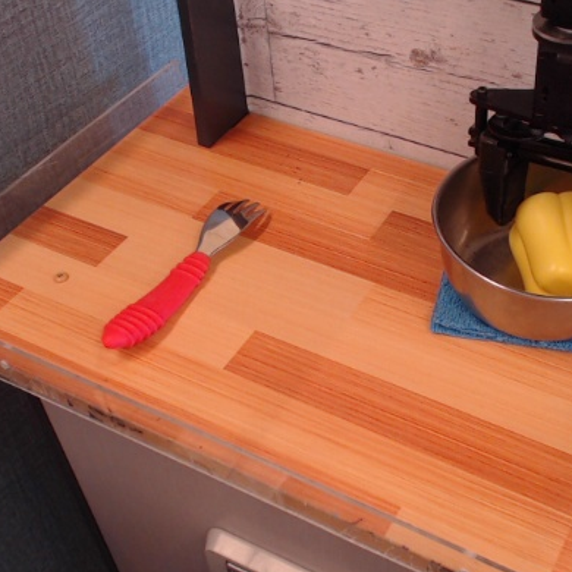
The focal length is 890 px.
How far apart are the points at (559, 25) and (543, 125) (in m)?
0.049
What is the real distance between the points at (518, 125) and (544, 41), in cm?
6.9
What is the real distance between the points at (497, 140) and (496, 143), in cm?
0.2
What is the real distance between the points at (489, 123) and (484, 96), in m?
0.014
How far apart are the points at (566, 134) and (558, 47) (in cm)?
4.5
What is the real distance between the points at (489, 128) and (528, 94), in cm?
2.5
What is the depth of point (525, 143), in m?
0.436
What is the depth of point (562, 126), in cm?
41.1
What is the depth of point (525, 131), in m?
0.444
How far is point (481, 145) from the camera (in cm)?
44.0
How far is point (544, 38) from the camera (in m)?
0.383
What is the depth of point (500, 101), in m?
0.431
